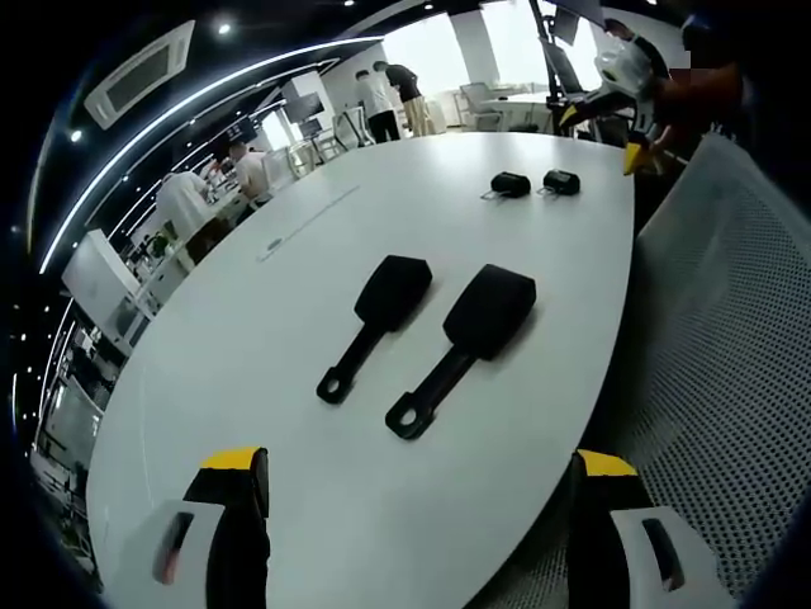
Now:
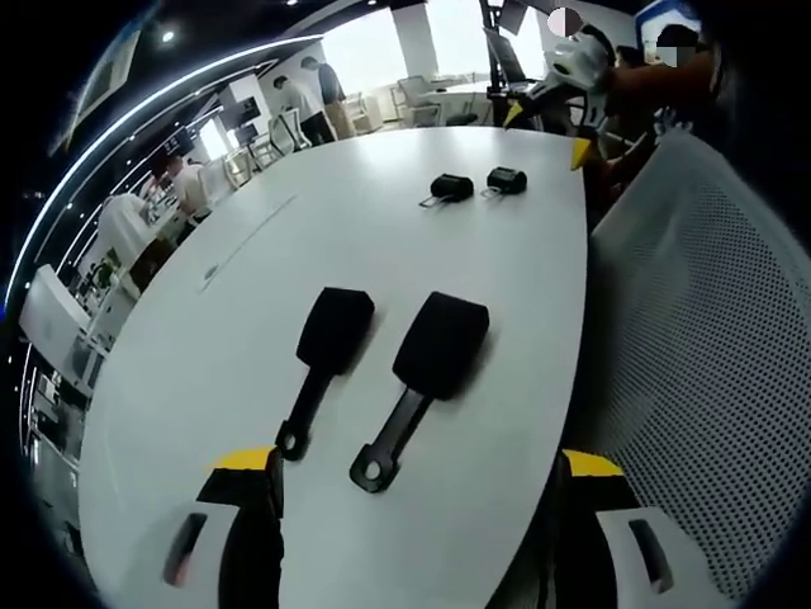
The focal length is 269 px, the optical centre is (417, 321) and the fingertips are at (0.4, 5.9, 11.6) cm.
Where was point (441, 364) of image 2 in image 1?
[488, 326]
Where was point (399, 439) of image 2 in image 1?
[439, 392]
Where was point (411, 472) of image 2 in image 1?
[446, 423]
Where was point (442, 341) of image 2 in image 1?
[491, 305]
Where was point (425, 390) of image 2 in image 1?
[470, 349]
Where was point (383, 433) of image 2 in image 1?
[424, 384]
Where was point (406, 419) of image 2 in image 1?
[448, 374]
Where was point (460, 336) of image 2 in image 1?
[508, 302]
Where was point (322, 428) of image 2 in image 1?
[366, 376]
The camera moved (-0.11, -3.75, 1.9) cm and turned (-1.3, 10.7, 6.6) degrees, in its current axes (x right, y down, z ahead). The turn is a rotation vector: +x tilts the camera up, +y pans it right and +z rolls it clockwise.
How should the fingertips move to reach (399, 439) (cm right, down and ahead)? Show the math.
Same point in image 1: (439, 392)
Lens distortion: too large to triangulate
Depth by eye: about 18.1 cm
Right of the camera: about -1.3 cm
Down from the camera: about 8.5 cm
From the fingertips = (right, down, depth) - fingertips = (-1.3, 8.5, 18.1) - (0.4, 5.9, 11.6) = (-1.7, 2.6, 6.5) cm
If I closed now, would that point be between the fingertips? no
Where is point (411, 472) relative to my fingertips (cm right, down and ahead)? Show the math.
Same point in image 1: (446, 423)
Lens distortion: too large to triangulate
Depth by eye: about 17.1 cm
Right of the camera: about -0.4 cm
Down from the camera: about 10.8 cm
From the fingertips = (right, down, depth) - fingertips = (-0.4, 10.8, 17.1) - (0.4, 5.9, 11.6) = (-0.8, 4.9, 5.5) cm
If I closed now, would that point be between the fingertips? no
